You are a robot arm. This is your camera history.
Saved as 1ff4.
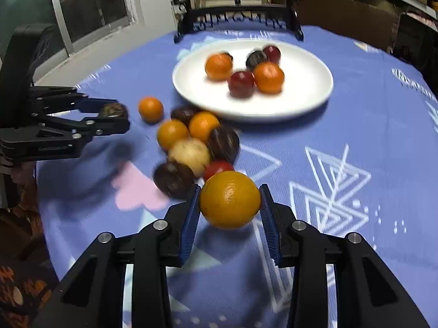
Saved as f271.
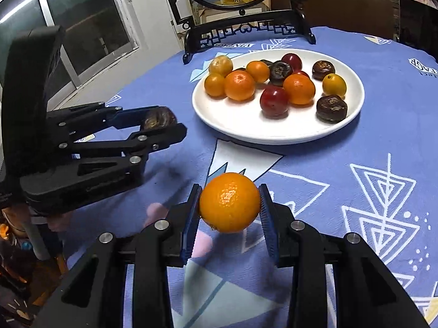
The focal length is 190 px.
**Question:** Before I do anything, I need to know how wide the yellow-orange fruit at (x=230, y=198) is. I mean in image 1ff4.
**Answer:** Approximately 3.5 centimeters.

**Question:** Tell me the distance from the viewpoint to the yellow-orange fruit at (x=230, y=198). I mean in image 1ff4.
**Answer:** That's 9.8 centimeters.

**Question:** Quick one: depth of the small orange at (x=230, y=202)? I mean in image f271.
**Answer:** It's 9.8 centimeters away.

